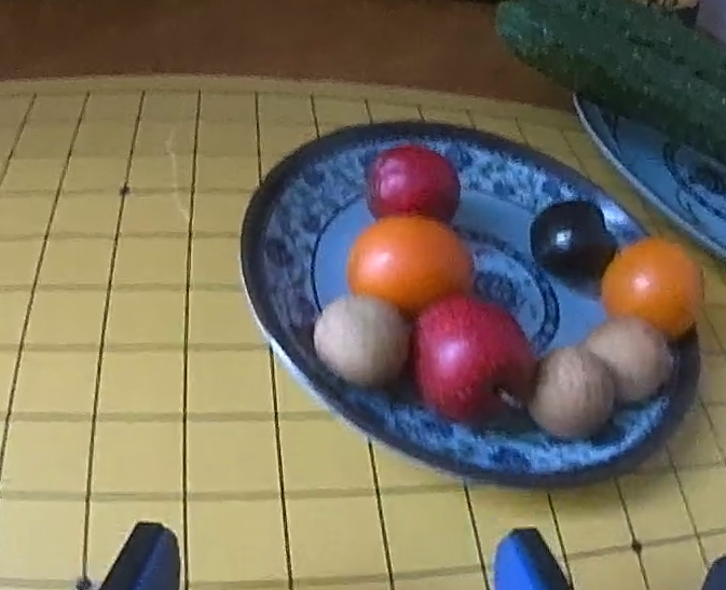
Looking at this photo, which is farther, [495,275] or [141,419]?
[495,275]

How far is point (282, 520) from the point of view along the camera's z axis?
0.15m

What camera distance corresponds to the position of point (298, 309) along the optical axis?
0.18 m

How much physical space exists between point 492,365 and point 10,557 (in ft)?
0.40

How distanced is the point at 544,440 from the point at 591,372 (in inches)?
0.93

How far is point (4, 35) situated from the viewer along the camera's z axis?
287 millimetres

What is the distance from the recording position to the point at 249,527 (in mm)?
145

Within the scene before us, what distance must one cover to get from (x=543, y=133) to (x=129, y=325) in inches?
8.15

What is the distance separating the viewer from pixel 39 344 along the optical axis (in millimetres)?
167

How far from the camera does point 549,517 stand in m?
0.16

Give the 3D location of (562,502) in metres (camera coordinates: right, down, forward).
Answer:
(0.054, 0.055, 0.166)

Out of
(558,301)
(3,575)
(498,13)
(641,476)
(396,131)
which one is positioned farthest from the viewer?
(498,13)

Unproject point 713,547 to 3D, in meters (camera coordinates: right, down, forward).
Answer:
(0.104, 0.071, 0.164)

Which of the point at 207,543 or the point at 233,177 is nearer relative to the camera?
the point at 207,543

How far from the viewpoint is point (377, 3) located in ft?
1.22

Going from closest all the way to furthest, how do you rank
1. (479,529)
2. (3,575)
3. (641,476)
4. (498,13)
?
(3,575)
(479,529)
(641,476)
(498,13)

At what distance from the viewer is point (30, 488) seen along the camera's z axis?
0.456 feet

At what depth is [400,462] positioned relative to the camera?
0.542ft

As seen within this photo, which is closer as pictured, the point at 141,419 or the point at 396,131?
the point at 141,419

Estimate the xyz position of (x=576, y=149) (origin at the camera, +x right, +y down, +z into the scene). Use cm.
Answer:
(9.9, -6.9, 29.1)

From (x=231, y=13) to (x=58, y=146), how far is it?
14.7cm

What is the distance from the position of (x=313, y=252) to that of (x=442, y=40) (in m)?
0.21

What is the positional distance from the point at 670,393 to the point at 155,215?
17.2cm
